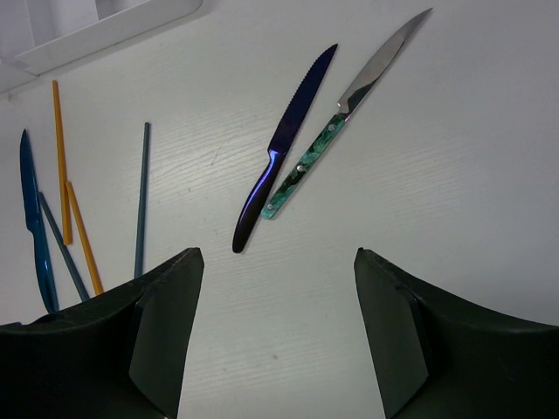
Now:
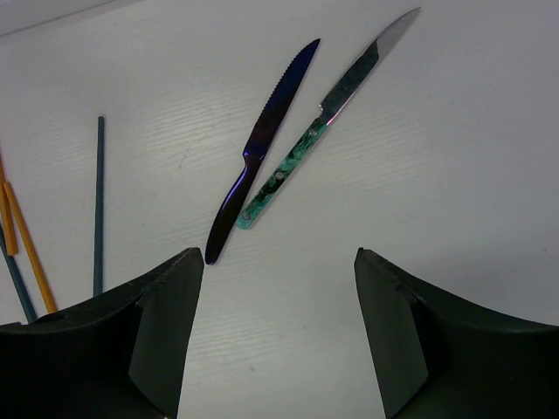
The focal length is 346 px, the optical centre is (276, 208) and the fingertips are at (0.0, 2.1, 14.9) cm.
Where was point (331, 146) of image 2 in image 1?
[349, 140]
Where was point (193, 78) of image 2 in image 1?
[224, 85]
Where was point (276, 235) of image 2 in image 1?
[298, 225]
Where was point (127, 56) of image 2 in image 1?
[171, 70]
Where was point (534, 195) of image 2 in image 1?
out of view
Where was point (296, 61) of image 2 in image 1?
[316, 65]
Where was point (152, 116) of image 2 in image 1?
[189, 120]
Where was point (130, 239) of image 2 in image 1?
[167, 230]
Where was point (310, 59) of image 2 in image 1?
[329, 62]
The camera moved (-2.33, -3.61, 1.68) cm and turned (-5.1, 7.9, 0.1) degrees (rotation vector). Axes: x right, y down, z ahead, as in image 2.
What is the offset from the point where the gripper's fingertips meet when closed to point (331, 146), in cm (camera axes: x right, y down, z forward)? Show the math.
Match in image 1: (349, 140)
Lens distortion: small
Corrected for the turn = (349, 140) rotated by (5.1, -7.9, -0.1) degrees = (301, 109)
Shift in y = 109 - 146 = -37 px
Pixels from centre = 109 - 208 = -99 px
Depth = (focal length * move down - pixels from centre * move ahead) / shift = (346 * (-3.61) - (-99) * 1.68) / (-37) = (-1249.06 - (-166.32)) / (-37) = -1082.74 / (-37) = 29.3 cm
Right of the camera = (x - centre x) * depth / focal length = (331 - 276) * 29.3 / 346 = 4.7 cm
Down from the camera = (y - centre y) * depth / focal length = (146 - 208) * 29.3 / 346 = -5.3 cm
Offset = (right, down, depth) - fingertips = (4.7, -5.3, 29.3) - (0.0, 2.1, 14.9) = (4.7, -7.4, 14.4) cm
Between the fingers? no
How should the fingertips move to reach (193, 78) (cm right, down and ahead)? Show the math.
Match in image 1: (224, 85)
Lens distortion: small
Corrected for the turn = (224, 85) rotated by (5.1, -7.9, -0.1) degrees = (171, 45)
Shift in y = 45 - 78 = -33 px
Pixels from centre = 45 - 208 = -163 px
Depth = (focal length * move down - pixels from centre * move ahead) / shift = (346 * (-3.61) - (-163) * 1.68) / (-33) = (-1249.06 - (-273.84)) / (-33) = -975.22 / (-33) = 29.6 cm
Right of the camera = (x - centre x) * depth / focal length = (193 - 276) * 29.6 / 346 = -7.1 cm
Down from the camera = (y - centre y) * depth / focal length = (78 - 208) * 29.6 / 346 = -11.1 cm
Offset = (right, down, depth) - fingertips = (-7.1, -11.1, 29.6) - (0.0, 2.1, 14.9) = (-7.1, -13.2, 14.7) cm
Between the fingers? no
